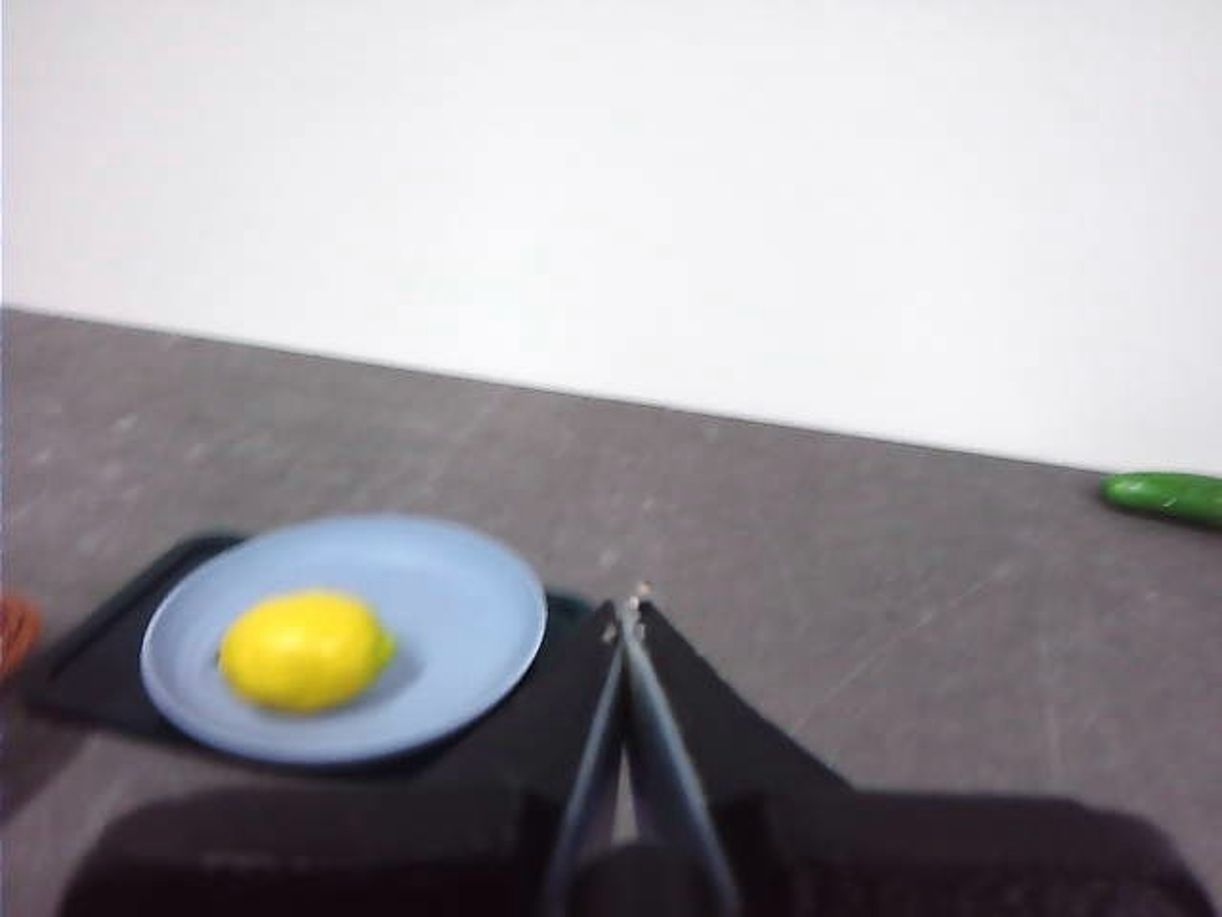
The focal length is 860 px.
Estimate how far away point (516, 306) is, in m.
0.82
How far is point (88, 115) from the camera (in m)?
0.81
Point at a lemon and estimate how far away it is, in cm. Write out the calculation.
Location: (306, 650)
Edges: (307, 593), (307, 713)
Apparent size = 713 - 593 = 120 px
Physical size ≈ 5.7 cm
Depth = focal length · physical size / apparent size = 860 · 5.7 / 120 = 40.9 cm
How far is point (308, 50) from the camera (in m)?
0.75
